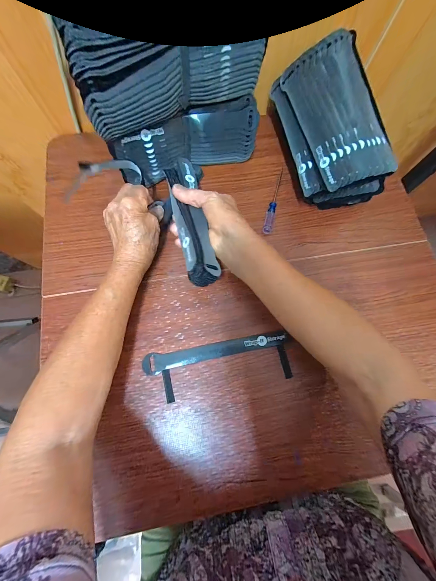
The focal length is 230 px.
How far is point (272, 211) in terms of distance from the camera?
36.5 centimetres

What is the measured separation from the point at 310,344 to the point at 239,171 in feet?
0.995

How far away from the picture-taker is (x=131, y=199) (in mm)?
281

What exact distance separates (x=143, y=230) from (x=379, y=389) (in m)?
0.298

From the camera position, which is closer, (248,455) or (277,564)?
(277,564)

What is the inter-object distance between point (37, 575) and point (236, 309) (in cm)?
27.6

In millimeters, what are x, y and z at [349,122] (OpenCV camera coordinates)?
(168, -214, 298)

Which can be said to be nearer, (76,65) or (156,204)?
(76,65)

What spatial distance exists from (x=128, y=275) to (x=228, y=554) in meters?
0.293

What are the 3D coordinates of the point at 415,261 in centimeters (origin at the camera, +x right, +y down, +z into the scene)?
(30.7, -4.5, 36.4)

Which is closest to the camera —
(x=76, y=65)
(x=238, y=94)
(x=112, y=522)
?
(x=76, y=65)

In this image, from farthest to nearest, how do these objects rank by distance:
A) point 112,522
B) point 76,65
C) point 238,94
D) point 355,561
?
1. point 238,94
2. point 112,522
3. point 76,65
4. point 355,561

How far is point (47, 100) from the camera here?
35.6 centimetres

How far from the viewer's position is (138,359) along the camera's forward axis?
306 millimetres

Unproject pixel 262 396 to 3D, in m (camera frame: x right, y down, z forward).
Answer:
(0.059, 0.140, 0.308)

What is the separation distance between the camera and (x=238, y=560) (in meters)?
0.210

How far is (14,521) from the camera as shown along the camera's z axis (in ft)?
0.502

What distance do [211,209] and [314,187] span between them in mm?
153

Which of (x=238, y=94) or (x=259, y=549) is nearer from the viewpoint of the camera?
(x=259, y=549)

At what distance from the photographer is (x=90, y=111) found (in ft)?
0.755

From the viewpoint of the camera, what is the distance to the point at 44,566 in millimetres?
137

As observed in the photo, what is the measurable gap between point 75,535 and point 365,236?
1.555 feet

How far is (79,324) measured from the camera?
0.790ft
